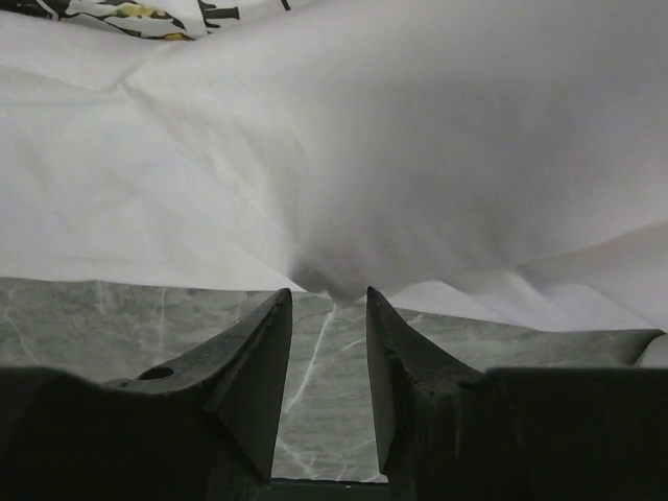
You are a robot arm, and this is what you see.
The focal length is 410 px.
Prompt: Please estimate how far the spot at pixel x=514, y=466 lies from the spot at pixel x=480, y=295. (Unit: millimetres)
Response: ~139 mm

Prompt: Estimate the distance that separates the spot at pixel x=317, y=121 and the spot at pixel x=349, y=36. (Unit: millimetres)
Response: ~26 mm

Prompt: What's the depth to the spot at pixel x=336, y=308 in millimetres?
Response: ~185 mm

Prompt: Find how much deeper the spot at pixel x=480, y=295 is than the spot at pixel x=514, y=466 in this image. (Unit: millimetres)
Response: ~132 mm

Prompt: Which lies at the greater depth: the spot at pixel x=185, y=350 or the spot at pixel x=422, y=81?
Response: the spot at pixel x=185, y=350

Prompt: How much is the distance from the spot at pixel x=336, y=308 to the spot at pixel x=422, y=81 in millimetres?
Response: ~103 mm

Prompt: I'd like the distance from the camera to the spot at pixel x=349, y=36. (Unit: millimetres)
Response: ~114 mm

